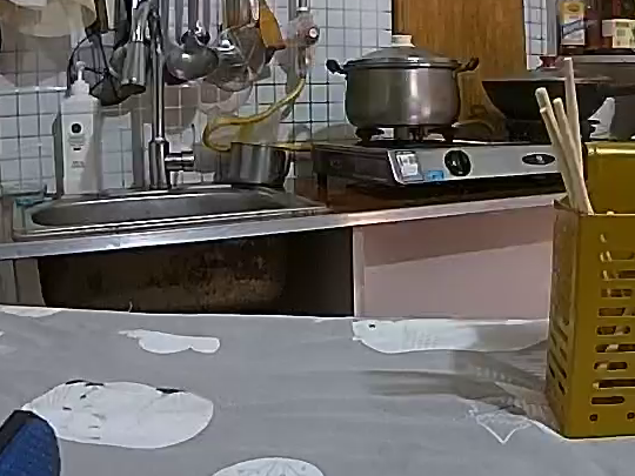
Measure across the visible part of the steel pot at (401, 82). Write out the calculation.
Real span ≈ 19.5 cm
Edges: (403, 35), (403, 127)
Apparent span = 127 − 35 = 92 px
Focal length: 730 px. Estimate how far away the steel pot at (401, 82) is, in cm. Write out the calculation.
Depth = focal length × real span / apparent span = 730 × 19.5 / 92 = 154.7 cm
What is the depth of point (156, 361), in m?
0.50
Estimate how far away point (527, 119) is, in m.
1.66
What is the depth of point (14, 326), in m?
0.55
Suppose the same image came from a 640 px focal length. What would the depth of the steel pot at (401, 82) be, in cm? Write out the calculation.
Depth = focal length × real span / apparent span = 640 × 19.5 / 92 = 135.7 cm
